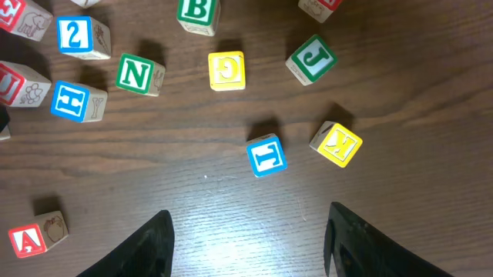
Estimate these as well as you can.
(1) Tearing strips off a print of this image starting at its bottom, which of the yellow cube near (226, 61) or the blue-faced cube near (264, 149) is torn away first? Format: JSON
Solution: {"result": "the blue-faced cube"}
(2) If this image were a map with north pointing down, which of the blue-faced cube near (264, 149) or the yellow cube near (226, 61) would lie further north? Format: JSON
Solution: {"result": "the blue-faced cube"}
